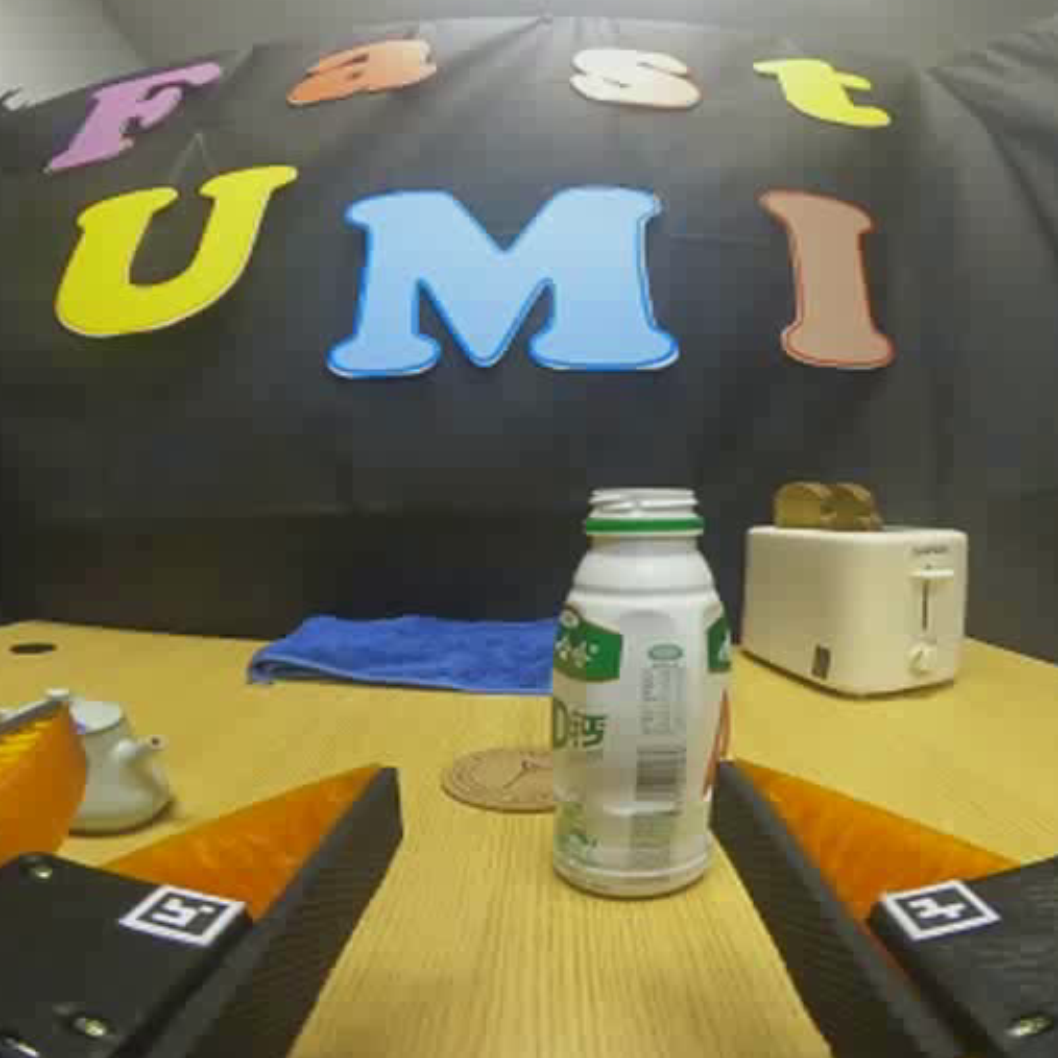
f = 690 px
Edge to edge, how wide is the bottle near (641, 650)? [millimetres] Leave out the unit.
55
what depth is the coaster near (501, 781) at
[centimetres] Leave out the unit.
34.2
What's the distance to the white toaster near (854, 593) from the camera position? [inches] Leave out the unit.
17.7
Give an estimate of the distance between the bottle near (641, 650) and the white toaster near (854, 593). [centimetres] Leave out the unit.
31.7
